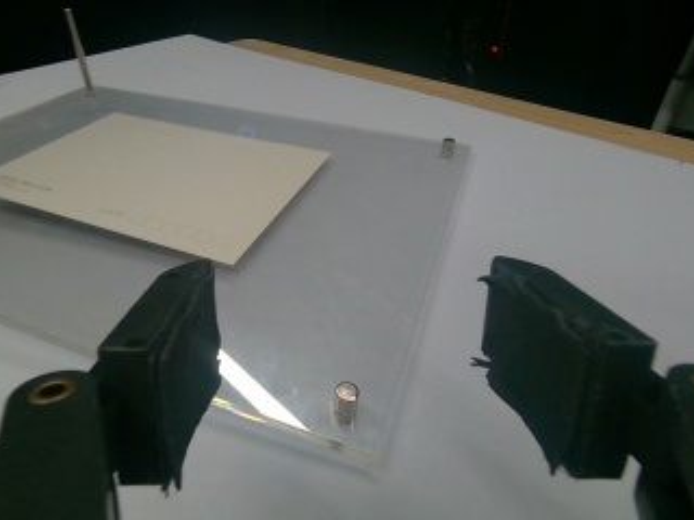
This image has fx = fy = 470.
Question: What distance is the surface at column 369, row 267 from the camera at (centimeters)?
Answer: 23 cm

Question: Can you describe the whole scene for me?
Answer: A clear sheet with metal posts at its corners lies on a white table, with a cream-coloured card resting on top. Two dark, worn gripper fingers reach in from the lower left and right. The background is mostly black, with a small red light and a wood-coloured strip along the table's far edge.

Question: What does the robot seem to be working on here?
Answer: Possibly assembling or handling a clear panel

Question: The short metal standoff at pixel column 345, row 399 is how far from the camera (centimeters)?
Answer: 16 cm

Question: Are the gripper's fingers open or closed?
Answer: Open

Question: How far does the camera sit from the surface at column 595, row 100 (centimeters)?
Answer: 156 cm

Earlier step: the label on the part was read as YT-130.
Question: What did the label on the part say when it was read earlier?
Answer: YT-130

